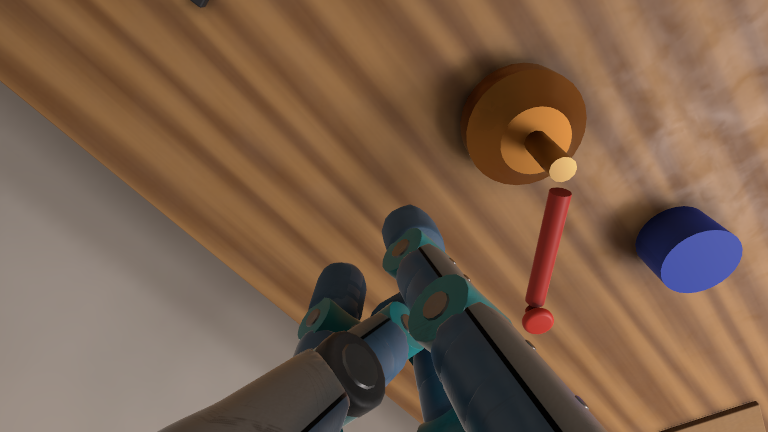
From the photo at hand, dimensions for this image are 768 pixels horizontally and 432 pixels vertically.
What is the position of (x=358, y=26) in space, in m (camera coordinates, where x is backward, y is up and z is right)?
(-0.367, 0.165, -0.022)

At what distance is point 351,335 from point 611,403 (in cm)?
68.8

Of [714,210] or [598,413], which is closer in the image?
[714,210]

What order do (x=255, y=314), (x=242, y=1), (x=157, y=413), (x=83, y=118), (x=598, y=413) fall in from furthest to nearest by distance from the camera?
(x=255, y=314), (x=598, y=413), (x=157, y=413), (x=83, y=118), (x=242, y=1)

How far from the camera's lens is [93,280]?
568 mm

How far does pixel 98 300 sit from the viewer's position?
557mm

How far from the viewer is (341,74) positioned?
1.270ft

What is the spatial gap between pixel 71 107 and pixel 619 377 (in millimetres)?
735

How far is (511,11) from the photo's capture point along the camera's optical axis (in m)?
0.363

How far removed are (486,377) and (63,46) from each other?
0.464m

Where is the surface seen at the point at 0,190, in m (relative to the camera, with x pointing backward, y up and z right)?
(-0.536, 0.032, -0.487)

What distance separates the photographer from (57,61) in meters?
0.378

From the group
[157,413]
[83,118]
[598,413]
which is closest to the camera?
[83,118]

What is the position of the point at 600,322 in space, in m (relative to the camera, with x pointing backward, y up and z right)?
(-0.543, -0.137, 0.278)

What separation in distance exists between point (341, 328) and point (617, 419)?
70.1 cm

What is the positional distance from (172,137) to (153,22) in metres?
0.103

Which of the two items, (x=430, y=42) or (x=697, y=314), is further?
(x=697, y=314)

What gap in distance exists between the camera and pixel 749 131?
16.50 inches

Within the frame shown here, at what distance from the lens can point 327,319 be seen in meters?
0.111

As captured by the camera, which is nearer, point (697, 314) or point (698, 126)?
point (698, 126)

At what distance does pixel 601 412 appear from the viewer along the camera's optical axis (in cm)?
63.2

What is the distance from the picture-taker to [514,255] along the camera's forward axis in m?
0.489

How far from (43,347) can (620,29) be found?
676 millimetres
